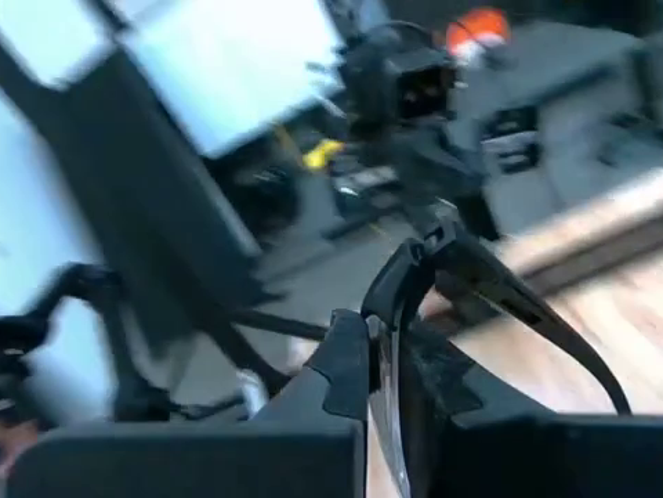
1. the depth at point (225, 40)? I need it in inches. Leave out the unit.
103.8
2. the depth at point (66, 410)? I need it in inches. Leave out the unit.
103.9
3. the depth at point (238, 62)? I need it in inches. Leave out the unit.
105.6
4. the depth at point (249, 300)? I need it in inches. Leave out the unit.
118.7
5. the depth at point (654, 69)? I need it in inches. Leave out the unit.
100.2
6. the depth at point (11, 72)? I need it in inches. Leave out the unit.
20.6
